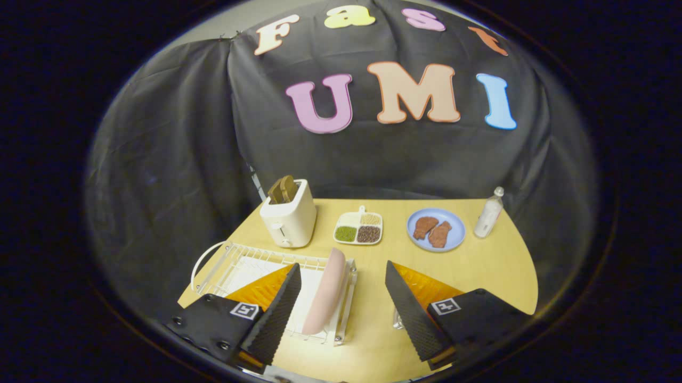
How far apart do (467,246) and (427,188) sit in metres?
0.388

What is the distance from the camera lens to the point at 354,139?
710mm

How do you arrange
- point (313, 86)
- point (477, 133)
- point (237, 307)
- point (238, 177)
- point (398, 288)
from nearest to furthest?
point (237, 307) < point (398, 288) < point (477, 133) < point (313, 86) < point (238, 177)

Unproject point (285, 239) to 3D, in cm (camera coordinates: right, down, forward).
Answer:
(-18.8, 14.6, 50.9)

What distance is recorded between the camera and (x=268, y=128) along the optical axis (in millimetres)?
752

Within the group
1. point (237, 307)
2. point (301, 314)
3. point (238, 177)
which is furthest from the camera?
point (238, 177)

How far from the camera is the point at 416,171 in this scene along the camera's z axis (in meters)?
0.715

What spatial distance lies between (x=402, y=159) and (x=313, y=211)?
1.455 ft

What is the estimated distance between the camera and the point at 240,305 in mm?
60

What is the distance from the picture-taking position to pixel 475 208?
576mm

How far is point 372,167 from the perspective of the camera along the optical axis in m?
0.768

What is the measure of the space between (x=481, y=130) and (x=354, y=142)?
56.9 centimetres

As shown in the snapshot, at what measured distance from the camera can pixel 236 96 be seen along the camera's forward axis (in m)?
0.623

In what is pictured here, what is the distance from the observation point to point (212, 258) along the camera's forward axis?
483 millimetres

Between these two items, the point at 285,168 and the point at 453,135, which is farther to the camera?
the point at 285,168

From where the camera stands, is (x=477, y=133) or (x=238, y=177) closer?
(x=477, y=133)

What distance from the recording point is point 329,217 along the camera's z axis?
666 mm

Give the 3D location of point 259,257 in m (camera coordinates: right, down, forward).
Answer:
(-0.283, 0.222, 0.492)

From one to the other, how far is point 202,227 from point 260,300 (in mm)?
874

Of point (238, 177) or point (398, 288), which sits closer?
point (398, 288)

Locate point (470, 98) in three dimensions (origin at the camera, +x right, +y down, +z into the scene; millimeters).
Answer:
(500, -458, 441)

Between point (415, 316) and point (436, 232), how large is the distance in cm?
48.3

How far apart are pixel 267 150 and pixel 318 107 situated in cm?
38.1
